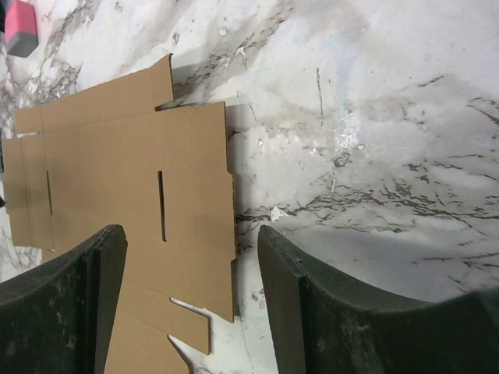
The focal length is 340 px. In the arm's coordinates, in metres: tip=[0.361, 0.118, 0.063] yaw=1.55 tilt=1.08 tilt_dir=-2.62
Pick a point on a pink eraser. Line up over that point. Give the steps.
Pink eraser: pixel (19, 17)
Going straight down, the gripper lands at: (259, 221)
Offset right in the image ≈ -0.293 m
Offset up in the image ≈ 0.206 m
Image right, in the arm's axes = (cos(yaw), sin(yaw)) = (cos(1.55), sin(1.55)) = (0.021, 1.000)
Image up, in the arm's axes = (-sin(yaw), cos(yaw)) = (-1.000, 0.021)
Move = offset right × image right + offset up × image up = -0.293 × (0.021, 1.000) + 0.206 × (-1.000, 0.021) = (-0.212, -0.289) m
Target = tip + move = (0.361, 0.118) + (-0.212, -0.289) = (0.149, -0.171) m
Length of the move = √((-0.212)² + (-0.289)²) = 0.358 m
Already lined up (within 0.02 m)? 0.358 ≥ 0.02, so no
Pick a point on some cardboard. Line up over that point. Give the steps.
Cardboard: pixel (121, 163)
Going straight down, the gripper lands at: (259, 221)
Offset right in the image ≈ -0.125 m
Offset up in the image ≈ 0.038 m
Image right, in the arm's axes = (cos(yaw), sin(yaw)) = (cos(1.55), sin(1.55)) = (0.021, 1.000)
Image up, in the arm's axes = (-sin(yaw), cos(yaw)) = (-1.000, 0.021)
Move = offset right × image right + offset up × image up = -0.125 × (0.021, 1.000) + 0.038 × (-1.000, 0.021) = (-0.041, -0.124) m
Target = tip + move = (0.361, 0.118) + (-0.041, -0.124) = (0.320, -0.006) m
Length of the move = √((-0.041)² + (-0.124)²) = 0.131 m
Already lined up (within 0.02 m)? 0.131 ≥ 0.02, so no
